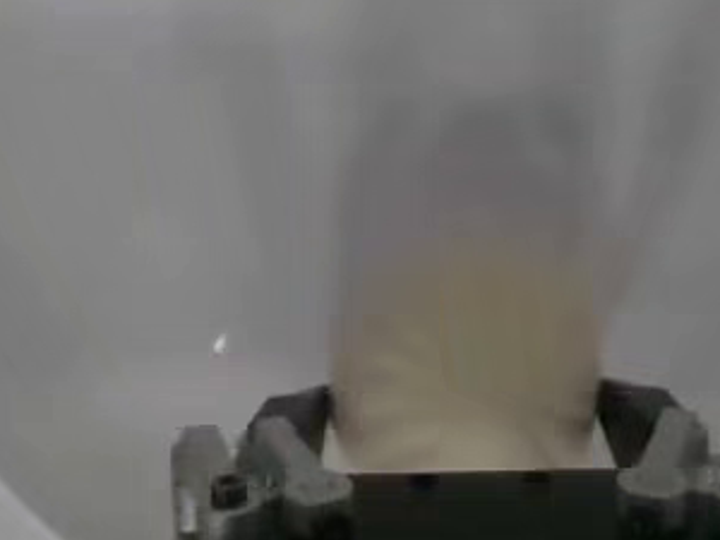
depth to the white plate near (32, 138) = 9.1 inches.
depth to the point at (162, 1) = 9.1 inches.
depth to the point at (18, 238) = 9.2 inches.
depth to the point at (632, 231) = 9.5 inches.
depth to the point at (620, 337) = 9.7 inches.
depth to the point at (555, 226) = 9.5 inches.
